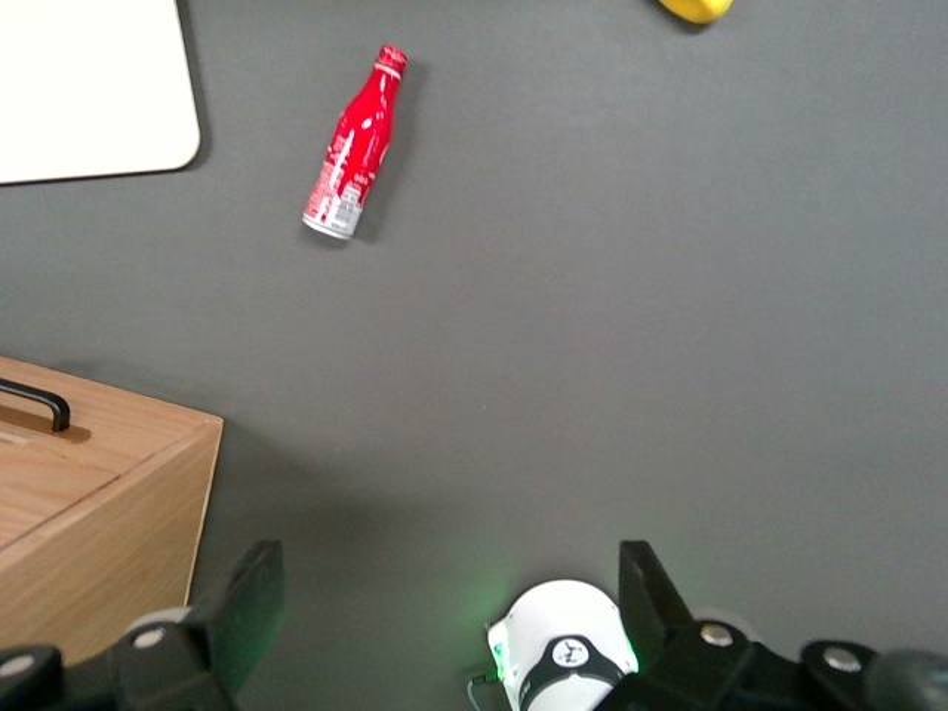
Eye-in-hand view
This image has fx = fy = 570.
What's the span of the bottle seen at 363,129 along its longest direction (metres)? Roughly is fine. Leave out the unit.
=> 0.19
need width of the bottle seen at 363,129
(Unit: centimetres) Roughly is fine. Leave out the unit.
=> 5
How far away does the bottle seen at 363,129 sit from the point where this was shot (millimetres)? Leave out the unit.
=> 547
